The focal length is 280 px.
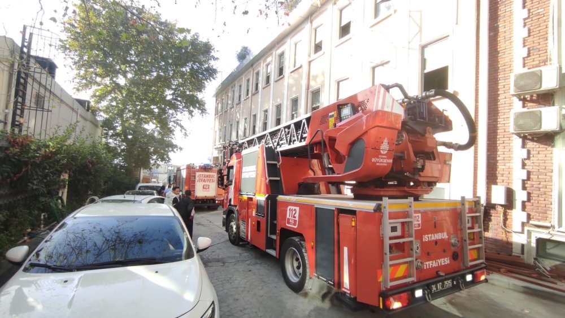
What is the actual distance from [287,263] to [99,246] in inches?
117

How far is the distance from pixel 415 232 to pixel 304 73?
1217cm

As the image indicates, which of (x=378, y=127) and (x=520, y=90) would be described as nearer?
(x=378, y=127)

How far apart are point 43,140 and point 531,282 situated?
11575 millimetres

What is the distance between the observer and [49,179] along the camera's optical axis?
706 centimetres

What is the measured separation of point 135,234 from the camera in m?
3.38

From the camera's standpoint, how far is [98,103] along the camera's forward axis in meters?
20.8

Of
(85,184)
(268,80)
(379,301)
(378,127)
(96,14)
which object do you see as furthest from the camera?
(268,80)

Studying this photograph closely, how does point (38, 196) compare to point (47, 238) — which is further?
point (38, 196)

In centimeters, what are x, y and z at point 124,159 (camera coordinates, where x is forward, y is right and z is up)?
(2138, -1211, -4)

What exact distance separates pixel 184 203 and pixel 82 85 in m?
18.1

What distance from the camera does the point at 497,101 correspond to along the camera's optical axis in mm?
7074

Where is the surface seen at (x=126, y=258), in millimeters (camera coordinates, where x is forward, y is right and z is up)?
(3023, -1688, -1084)

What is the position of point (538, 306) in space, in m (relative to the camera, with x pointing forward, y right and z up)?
(4.61, 4.23, -2.44)

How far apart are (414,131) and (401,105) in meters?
0.45

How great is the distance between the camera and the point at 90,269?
2.78 metres

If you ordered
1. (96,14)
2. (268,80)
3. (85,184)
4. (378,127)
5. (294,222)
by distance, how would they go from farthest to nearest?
(268,80) > (85,184) > (96,14) > (294,222) > (378,127)

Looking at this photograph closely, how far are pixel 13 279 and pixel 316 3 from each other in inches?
573

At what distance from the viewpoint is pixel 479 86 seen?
7.37 meters

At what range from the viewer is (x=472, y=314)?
4156mm

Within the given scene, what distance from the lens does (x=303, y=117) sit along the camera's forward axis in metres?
5.88

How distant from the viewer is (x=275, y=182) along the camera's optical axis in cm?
629

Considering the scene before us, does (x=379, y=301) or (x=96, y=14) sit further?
(x=96, y=14)
